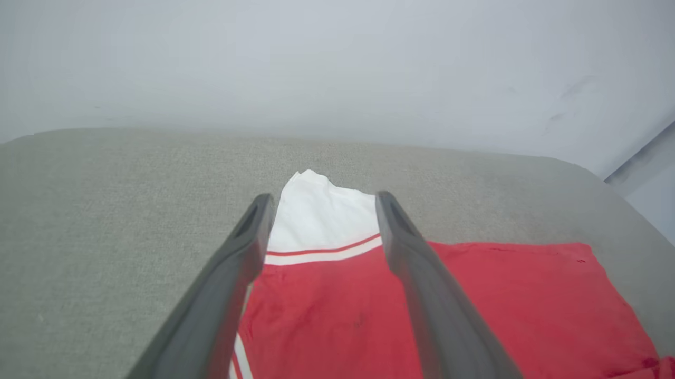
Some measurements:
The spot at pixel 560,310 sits 0.274 m from the camera.
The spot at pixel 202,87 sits 0.511 m from the camera.
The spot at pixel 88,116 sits 0.520 m from the camera.
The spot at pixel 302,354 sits 0.200 m from the camera.
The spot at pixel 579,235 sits 0.373 m from the camera.
